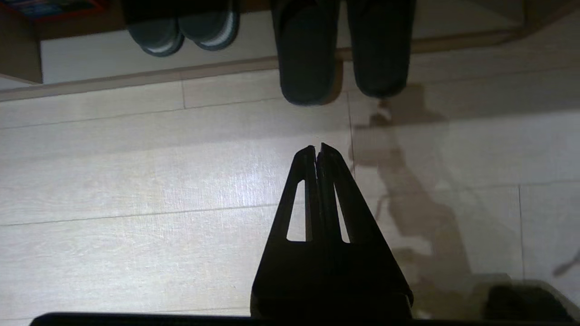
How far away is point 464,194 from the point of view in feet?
1.732

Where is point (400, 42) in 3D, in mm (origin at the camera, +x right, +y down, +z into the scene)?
(167, -189, 442)

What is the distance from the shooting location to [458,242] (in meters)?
0.533

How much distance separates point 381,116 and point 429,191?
16.3 cm

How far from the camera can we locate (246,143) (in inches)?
21.98

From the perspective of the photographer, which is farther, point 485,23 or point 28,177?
point 28,177

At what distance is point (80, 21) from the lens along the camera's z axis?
1.628ft

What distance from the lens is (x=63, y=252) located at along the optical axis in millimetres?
603

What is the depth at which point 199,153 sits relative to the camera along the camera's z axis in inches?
22.32

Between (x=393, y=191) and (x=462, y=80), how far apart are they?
231 mm

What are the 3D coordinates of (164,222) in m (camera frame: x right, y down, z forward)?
(-0.248, 0.109, 0.579)

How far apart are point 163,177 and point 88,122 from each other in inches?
7.51

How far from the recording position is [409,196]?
1.762 ft

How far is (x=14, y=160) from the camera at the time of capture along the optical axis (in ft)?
1.969

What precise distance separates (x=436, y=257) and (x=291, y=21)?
48.1cm

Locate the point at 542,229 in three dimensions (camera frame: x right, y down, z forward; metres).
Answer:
(0.449, 0.111, 0.519)

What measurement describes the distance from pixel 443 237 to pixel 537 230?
0.162 m

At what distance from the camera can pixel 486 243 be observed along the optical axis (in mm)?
529

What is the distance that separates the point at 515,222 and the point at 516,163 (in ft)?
0.350
